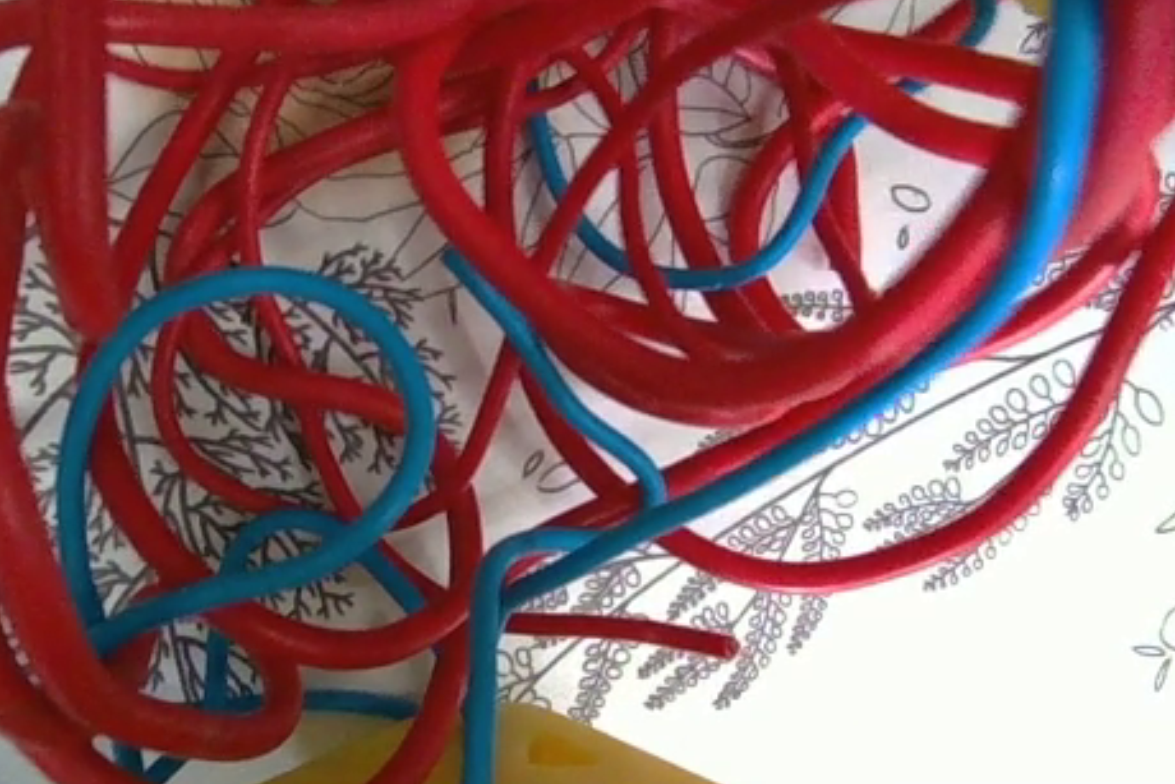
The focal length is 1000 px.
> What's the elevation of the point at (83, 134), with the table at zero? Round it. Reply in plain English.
The point at (83, 134) is 0.04 m above the table.
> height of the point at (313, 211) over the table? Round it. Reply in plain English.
Relative to the table, the height of the point at (313, 211) is 0.00 m.
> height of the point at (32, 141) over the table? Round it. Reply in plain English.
Measured up from the table, the point at (32, 141) is at 0.04 m.
